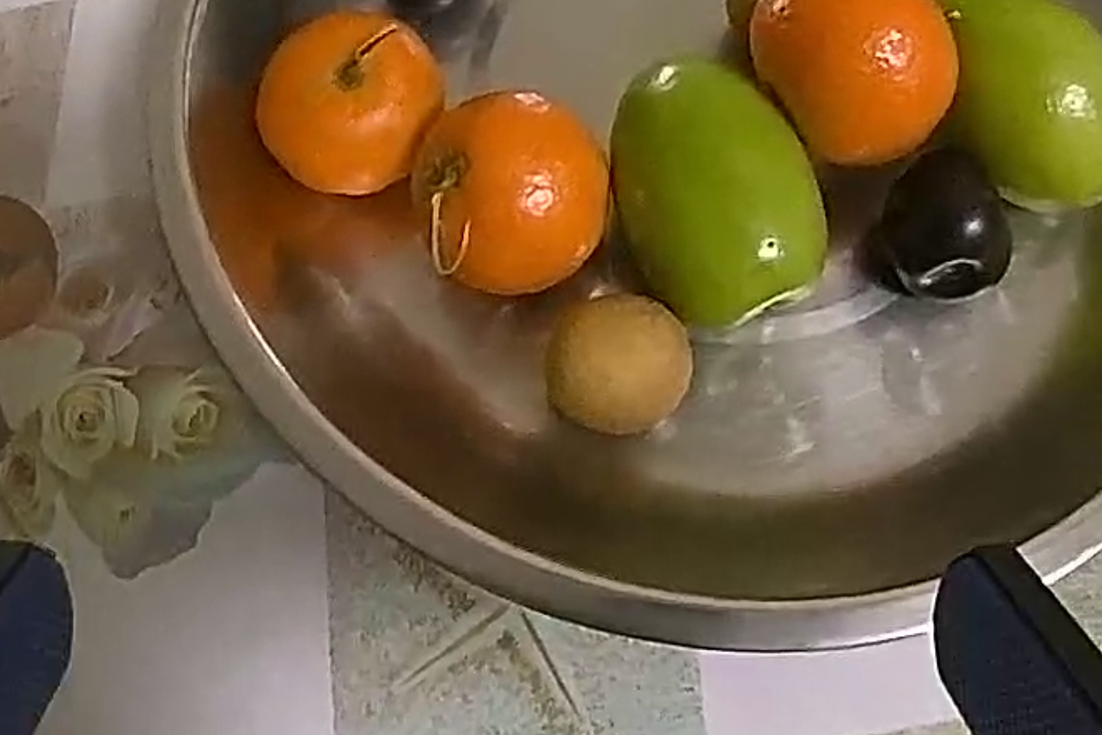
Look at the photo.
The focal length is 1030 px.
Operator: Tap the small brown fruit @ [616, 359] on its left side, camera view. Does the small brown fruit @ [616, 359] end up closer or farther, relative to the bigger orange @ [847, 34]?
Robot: closer
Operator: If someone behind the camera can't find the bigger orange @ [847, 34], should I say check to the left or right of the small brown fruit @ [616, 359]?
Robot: right
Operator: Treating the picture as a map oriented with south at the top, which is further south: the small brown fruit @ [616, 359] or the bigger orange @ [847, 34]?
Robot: the bigger orange
